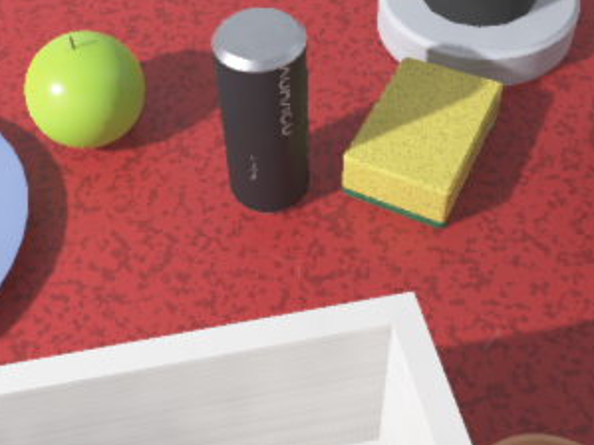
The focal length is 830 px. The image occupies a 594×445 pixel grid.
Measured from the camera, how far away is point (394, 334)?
1.197 feet

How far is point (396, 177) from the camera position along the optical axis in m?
0.520

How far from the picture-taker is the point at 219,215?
1.800ft

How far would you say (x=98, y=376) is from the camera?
34.9 cm

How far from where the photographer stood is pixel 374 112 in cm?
55.1

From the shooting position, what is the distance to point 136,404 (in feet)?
1.230
